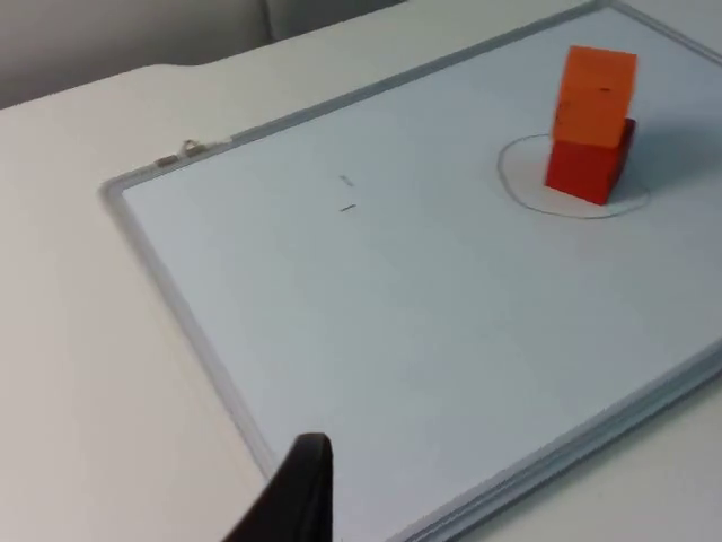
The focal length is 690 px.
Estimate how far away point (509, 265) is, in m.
0.514
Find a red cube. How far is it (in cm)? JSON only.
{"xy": [584, 172], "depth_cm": 53.7}
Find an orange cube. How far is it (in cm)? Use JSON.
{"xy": [598, 84], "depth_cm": 48.8}
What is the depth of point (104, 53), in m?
0.744
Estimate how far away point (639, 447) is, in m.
0.421
